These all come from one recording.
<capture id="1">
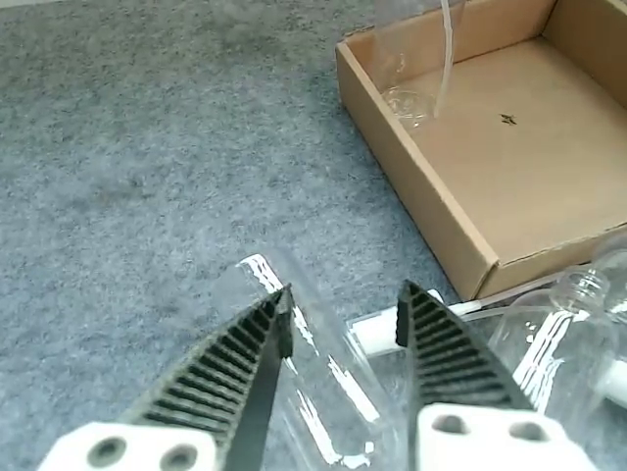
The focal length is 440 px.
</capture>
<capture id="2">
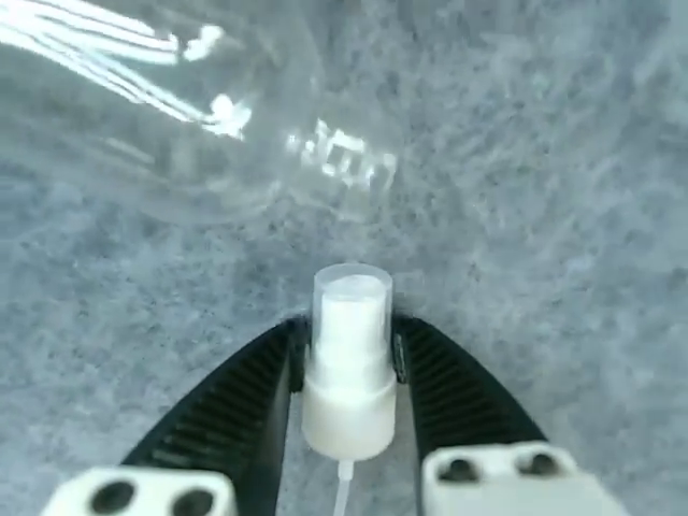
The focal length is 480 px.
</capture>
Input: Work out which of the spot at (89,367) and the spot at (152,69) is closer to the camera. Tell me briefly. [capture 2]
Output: It's the spot at (152,69).
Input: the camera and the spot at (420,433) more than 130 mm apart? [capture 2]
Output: no
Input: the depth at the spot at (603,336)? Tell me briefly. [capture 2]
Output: Roughly 119 mm from the viewpoint.
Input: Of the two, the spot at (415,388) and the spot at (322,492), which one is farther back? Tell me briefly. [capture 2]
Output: The spot at (322,492), I'd say.
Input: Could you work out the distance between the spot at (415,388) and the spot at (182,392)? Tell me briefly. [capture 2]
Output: Roughly 68 mm in a straight line.
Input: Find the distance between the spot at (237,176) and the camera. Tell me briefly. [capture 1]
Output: Estimated at 253 mm.
